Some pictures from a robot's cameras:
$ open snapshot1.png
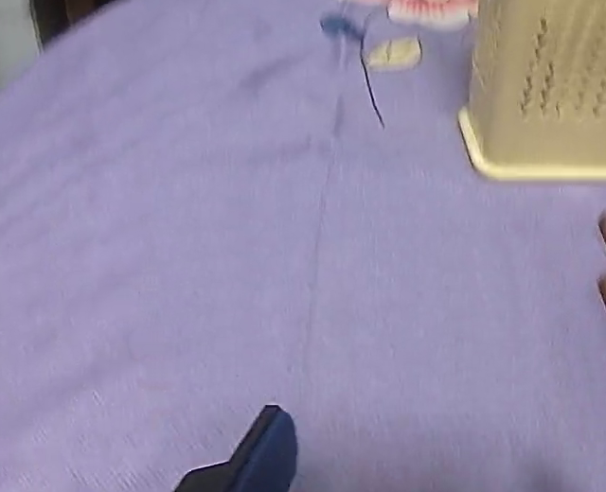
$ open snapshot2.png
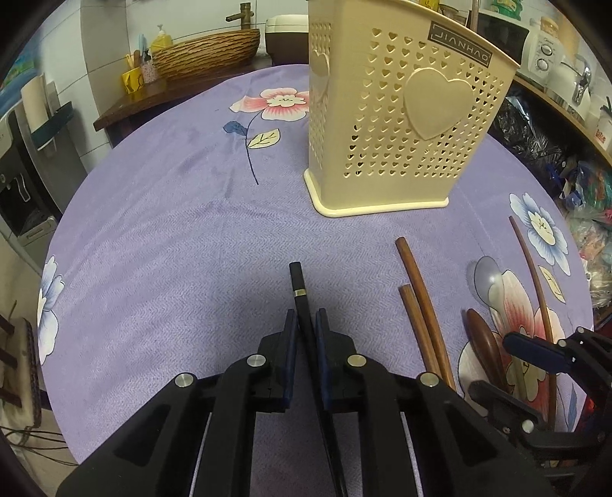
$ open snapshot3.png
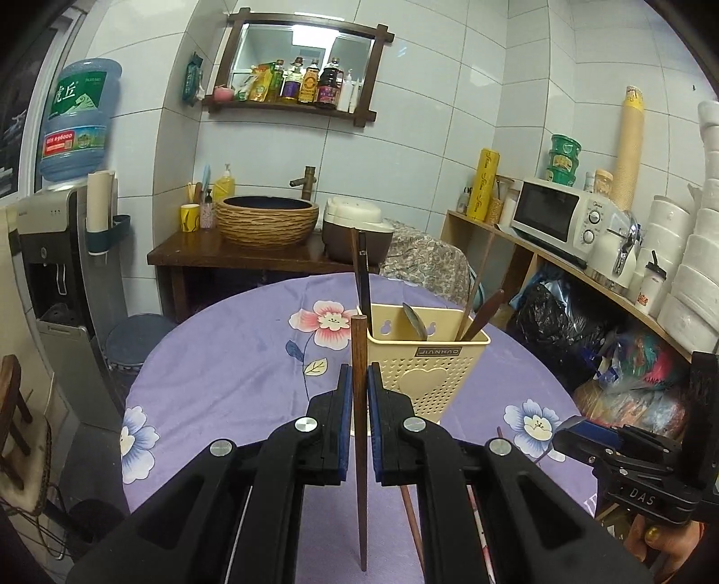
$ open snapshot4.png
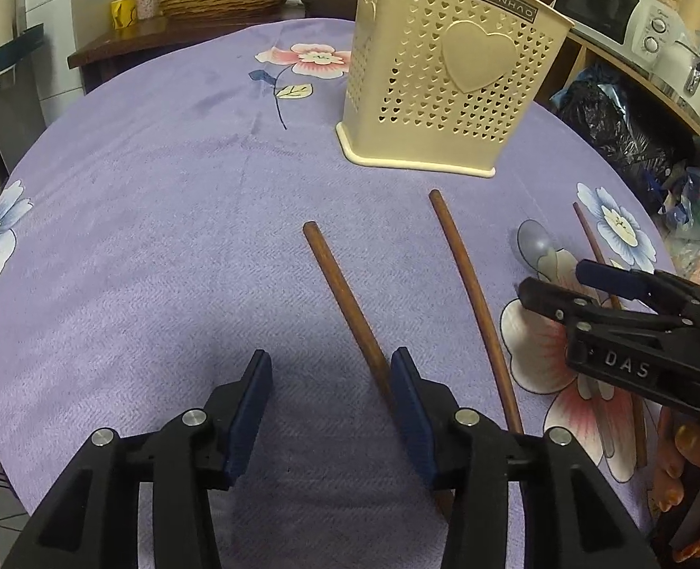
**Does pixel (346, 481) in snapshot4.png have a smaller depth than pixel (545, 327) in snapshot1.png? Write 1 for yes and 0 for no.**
1

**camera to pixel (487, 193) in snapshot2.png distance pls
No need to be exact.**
22 centimetres.

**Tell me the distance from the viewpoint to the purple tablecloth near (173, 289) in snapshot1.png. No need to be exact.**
22 centimetres.

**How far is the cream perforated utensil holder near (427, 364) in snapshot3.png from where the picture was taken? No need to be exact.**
27 centimetres.

